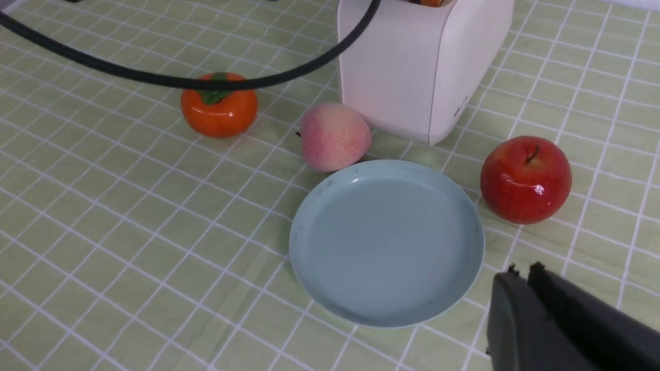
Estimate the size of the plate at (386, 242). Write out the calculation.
Actual span ~ 18.6 cm
Edges: (289, 237), (484, 249)
Span in pixels = sqrt((484 - 289)**2 + (249 - 237)**2) = 195 px
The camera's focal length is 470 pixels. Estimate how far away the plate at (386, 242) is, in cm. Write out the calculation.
Depth = focal length * actual span / span in pixels = 470 * 18.6 / 195 = 44.8 cm
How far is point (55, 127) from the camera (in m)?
0.642
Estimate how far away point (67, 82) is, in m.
0.704
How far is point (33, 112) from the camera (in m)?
0.670
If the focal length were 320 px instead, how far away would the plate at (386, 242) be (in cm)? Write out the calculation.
Depth = focal length * actual span / span in pixels = 320 * 18.6 / 195 = 30.5 cm
